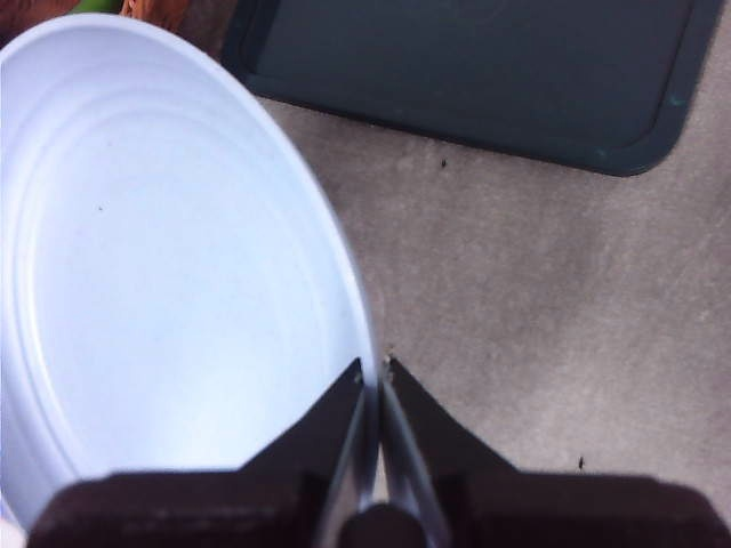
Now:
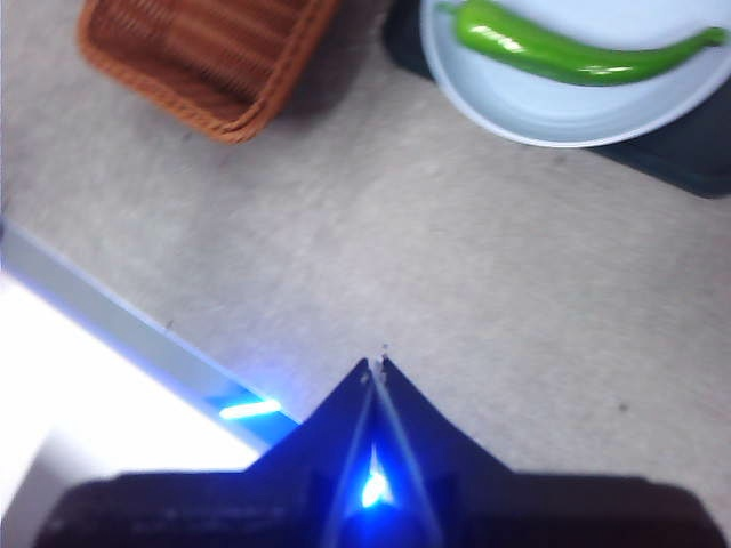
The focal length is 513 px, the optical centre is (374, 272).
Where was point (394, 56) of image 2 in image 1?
[240, 82]
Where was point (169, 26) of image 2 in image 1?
out of view
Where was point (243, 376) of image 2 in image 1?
hidden
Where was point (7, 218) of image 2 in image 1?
out of view
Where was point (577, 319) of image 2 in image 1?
[499, 353]
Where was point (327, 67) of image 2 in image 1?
hidden
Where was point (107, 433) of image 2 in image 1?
out of view
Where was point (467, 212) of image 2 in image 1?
[349, 245]
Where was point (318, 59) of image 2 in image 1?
hidden
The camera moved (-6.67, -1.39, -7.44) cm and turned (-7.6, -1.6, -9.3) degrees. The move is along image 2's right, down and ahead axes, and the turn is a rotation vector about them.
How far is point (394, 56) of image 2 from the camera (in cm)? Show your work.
Same point in image 1: (240, 82)
Lens distortion: small
Corrected for the turn = (240, 82) rotated by (7.6, 1.6, 9.3) degrees = (287, -18)
Shift in x = 287 - 394 = -107 px
Pixels from centre = 287 - 374 = -87 px
Depth = (focal length * move right - pixels from centre * move ahead) / shift = (513 * (-6.67) - (-87) * (-7.44)) / (-107) = (-3421.71 - 647.28) / (-107) = -4068.99 / (-107) = 38.0 cm
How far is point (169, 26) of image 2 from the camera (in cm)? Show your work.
Same point in image 1: out of view, so can't triangulate
Depth: about 43.5 cm
